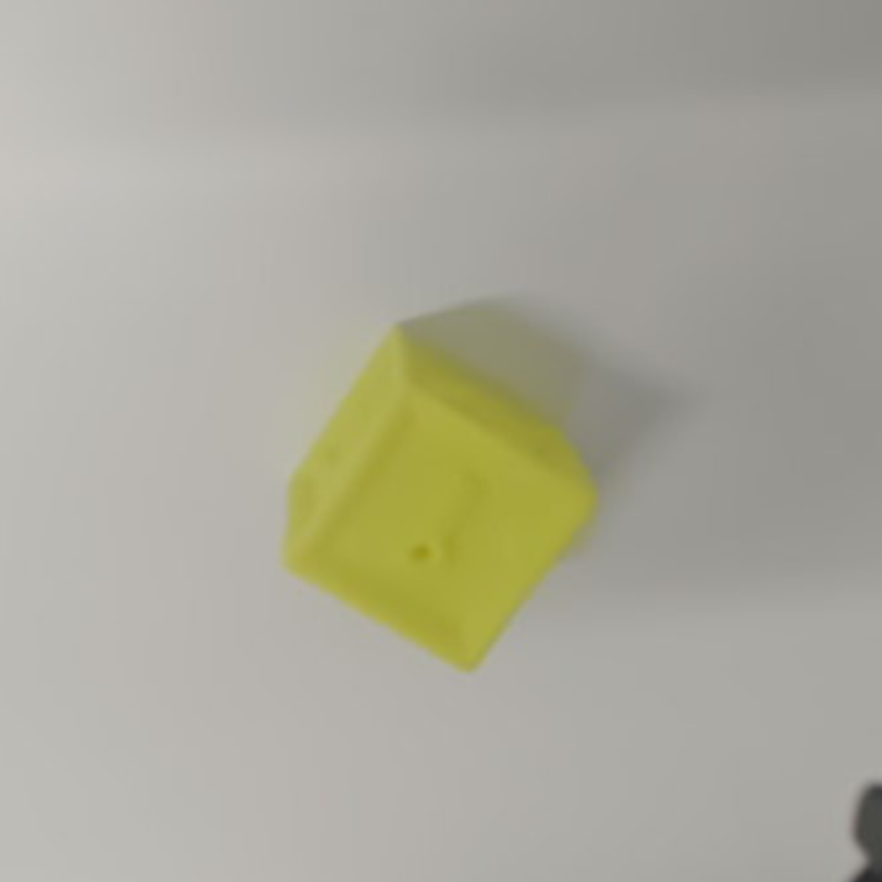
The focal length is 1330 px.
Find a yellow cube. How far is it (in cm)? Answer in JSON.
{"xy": [438, 493], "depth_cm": 30.3}
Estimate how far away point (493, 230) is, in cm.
33.7
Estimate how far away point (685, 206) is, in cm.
33.7
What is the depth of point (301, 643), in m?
0.374
